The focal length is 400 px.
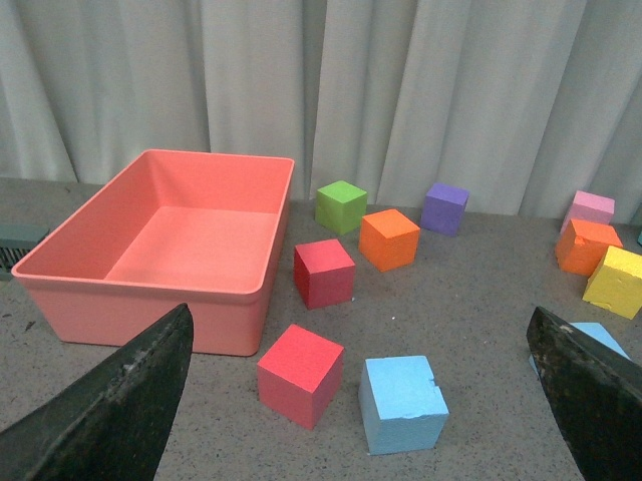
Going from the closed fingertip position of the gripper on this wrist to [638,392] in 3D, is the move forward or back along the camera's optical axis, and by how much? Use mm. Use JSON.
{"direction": "back", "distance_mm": 32}

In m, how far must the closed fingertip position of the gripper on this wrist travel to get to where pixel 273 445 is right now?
0.305

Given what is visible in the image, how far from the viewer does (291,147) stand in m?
0.702

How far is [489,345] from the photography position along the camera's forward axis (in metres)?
0.471

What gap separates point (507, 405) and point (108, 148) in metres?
0.762

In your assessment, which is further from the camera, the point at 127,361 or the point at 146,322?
the point at 146,322

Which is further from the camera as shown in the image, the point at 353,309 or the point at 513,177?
the point at 513,177

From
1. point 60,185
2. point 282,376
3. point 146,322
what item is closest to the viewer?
point 282,376

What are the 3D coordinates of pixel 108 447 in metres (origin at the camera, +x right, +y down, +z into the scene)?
(-0.035, 0.033, 0.066)

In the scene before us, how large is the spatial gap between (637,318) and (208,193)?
2.147 feet

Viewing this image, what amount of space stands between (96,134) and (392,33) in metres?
0.552

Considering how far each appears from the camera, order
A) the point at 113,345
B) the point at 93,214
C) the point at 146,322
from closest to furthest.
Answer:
the point at 146,322 → the point at 113,345 → the point at 93,214

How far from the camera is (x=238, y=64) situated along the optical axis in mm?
633

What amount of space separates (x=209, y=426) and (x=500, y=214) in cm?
62.1

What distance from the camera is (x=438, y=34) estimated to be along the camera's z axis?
580 mm

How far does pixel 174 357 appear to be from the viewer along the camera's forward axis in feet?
0.284

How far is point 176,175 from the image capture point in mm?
666

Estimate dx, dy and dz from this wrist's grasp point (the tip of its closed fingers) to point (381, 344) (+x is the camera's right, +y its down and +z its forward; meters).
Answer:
(0.061, 0.095, 0.362)

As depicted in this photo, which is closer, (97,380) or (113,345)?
(97,380)

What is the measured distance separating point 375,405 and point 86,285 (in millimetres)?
285

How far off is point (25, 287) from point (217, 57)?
0.438 m

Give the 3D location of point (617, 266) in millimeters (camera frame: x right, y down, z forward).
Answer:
(378, 25, 503)

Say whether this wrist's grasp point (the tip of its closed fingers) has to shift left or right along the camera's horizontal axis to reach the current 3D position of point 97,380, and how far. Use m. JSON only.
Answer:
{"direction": "left", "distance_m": 0.050}

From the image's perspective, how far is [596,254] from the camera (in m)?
0.563

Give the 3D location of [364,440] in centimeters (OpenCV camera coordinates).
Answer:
(4.1, 17.8, 36.6)

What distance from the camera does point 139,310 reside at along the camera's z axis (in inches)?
15.42

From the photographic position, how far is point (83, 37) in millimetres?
641
